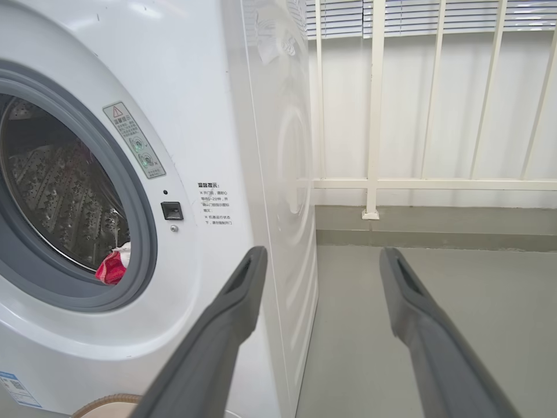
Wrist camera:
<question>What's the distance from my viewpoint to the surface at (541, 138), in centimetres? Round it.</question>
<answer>92 cm</answer>
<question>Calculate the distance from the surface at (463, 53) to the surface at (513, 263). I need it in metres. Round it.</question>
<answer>0.75 m</answer>
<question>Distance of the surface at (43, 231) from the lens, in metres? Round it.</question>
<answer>0.54 m</answer>
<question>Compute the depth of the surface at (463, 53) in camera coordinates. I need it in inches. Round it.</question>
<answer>35 in</answer>
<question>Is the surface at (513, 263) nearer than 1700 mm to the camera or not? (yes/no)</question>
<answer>yes</answer>
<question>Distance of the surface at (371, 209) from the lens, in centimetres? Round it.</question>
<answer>111 cm</answer>
